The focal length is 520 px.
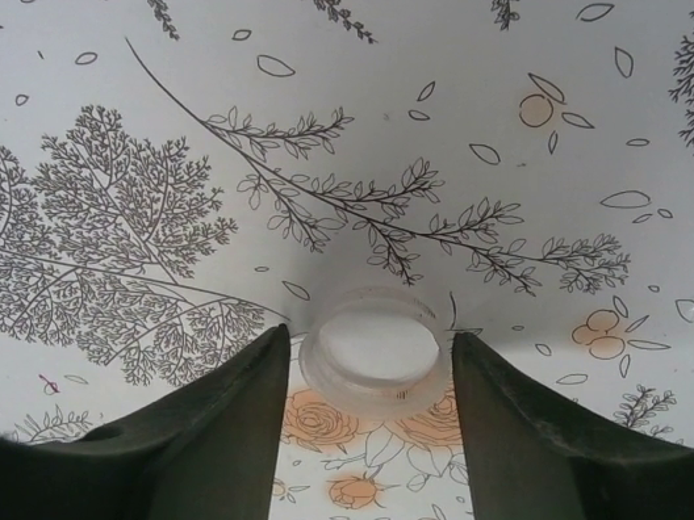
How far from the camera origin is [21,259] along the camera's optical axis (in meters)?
0.154

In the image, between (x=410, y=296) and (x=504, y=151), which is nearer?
(x=504, y=151)

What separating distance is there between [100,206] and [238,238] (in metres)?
0.038

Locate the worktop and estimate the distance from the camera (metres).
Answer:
(505,79), 0.111 metres

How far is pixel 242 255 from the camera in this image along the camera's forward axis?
143 mm

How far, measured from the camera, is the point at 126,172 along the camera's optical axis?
0.135 m

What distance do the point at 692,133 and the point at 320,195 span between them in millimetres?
86

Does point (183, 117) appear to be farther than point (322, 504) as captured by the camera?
No

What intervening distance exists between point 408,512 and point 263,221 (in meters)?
0.127

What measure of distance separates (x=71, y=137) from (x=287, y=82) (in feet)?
0.189

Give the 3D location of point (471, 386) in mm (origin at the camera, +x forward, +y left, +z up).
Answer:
(115, -28, -29)

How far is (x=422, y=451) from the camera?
172 mm

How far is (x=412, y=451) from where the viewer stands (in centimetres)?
17.3

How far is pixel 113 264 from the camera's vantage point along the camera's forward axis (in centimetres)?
15.0

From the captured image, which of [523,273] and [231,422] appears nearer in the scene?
[231,422]

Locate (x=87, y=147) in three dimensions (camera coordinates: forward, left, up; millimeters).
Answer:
(133, 65, 28)

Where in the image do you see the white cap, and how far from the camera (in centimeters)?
[376,349], 15.3 centimeters

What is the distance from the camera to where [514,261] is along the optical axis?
132mm

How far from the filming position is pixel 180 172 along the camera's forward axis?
133 millimetres
